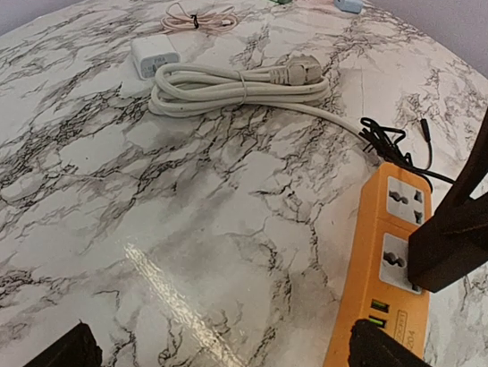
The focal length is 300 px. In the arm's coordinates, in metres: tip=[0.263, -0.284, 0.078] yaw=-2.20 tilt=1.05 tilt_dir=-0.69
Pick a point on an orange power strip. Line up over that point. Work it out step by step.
Orange power strip: at (380, 295)
Where the gripper would land: (211, 355)
Error right in the picture ≈ 0.092 m
Error up in the picture ≈ 0.023 m
Picture right, in the arm's axes = (cos(yaw), sin(yaw)) = (cos(-2.20), sin(-2.20)) = (-0.589, -0.808)
Picture up, in the arm's axes = (-sin(yaw), cos(yaw)) = (0.808, -0.589)
Move = error right × picture right + error up × picture up = 0.092 × (-0.589, -0.808) + 0.023 × (0.808, -0.589) = (-0.036, -0.088) m
Goal = tip + move = (0.263, -0.284) + (-0.036, -0.088) = (0.227, -0.372) m
Distance to move = √((-0.036)² + (-0.088)²) = 0.095 m
Lined up to begin with (within 0.02 m)? 0.095 ≥ 0.02, so no
